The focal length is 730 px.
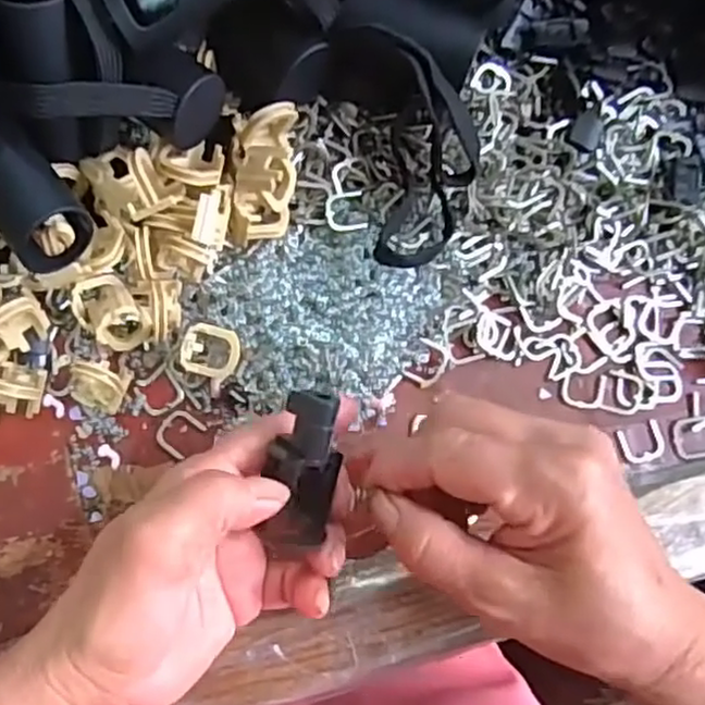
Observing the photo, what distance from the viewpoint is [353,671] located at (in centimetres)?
29.2

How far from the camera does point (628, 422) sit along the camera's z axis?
35.2 cm

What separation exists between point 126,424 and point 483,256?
173 millimetres

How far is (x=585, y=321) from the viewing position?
0.357 m

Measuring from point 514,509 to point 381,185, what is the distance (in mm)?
171

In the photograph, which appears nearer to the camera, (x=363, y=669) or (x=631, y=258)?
(x=363, y=669)

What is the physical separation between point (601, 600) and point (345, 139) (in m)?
0.220

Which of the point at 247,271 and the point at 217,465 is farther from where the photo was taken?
the point at 247,271

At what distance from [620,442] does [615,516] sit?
13.3cm

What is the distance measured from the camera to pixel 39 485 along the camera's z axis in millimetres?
296

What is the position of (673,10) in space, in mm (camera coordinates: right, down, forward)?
(136, -146, 372)

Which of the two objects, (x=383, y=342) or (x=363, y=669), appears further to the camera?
(x=383, y=342)

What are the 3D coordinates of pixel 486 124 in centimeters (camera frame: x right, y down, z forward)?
(5.6, -9.8, 35.5)

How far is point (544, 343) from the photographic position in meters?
0.350

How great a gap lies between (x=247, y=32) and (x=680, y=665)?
10.91 inches

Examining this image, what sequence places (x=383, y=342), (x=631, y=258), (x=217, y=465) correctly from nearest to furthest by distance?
(x=217, y=465) < (x=383, y=342) < (x=631, y=258)

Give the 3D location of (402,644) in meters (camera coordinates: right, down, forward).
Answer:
(0.019, 0.122, 0.299)

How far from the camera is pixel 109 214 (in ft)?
0.974

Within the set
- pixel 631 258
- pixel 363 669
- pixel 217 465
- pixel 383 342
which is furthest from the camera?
pixel 631 258

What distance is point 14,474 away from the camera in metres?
0.295

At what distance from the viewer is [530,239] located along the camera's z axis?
1.152ft

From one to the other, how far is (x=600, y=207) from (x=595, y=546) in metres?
0.183

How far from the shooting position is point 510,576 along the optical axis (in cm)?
22.9
